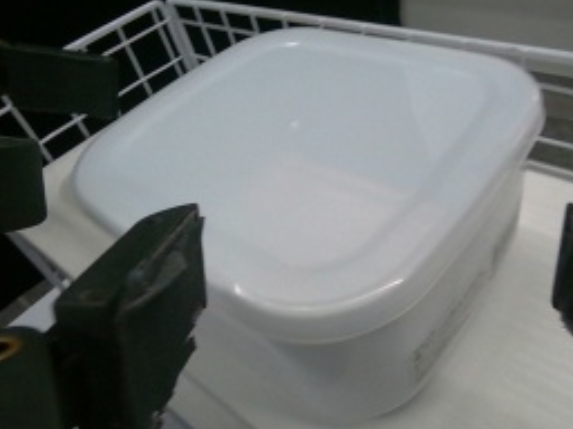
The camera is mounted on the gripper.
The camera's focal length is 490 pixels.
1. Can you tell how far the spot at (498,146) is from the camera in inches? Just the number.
4.9
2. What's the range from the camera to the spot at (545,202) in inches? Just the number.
7.2
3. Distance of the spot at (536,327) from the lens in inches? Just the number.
5.8
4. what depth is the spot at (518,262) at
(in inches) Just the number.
6.6
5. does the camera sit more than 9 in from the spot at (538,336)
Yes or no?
No.
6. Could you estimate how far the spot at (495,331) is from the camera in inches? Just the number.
6.0
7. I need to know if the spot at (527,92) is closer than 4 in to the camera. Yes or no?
No.
